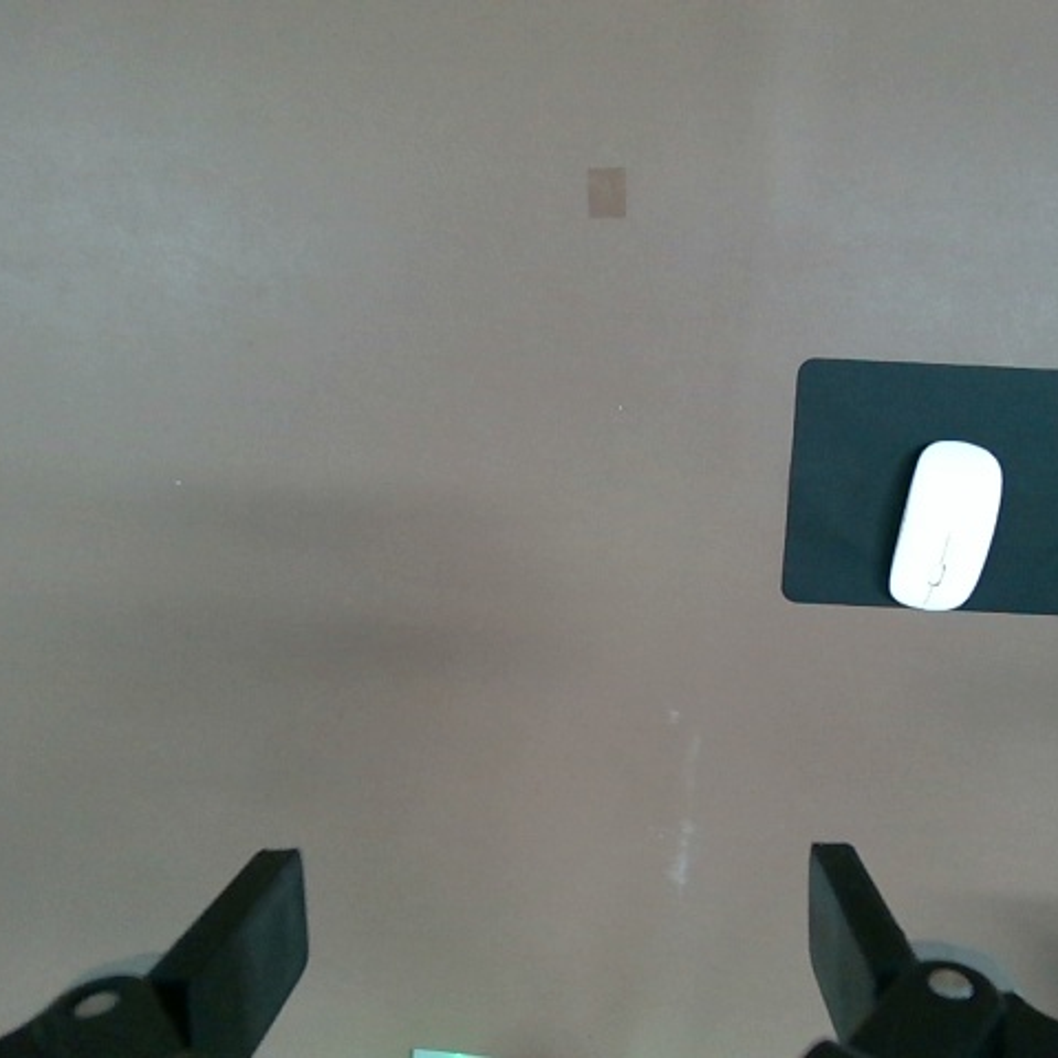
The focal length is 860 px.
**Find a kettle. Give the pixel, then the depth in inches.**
No kettle in view, so I can't say.

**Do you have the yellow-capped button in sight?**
No.

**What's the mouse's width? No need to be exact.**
2 inches.

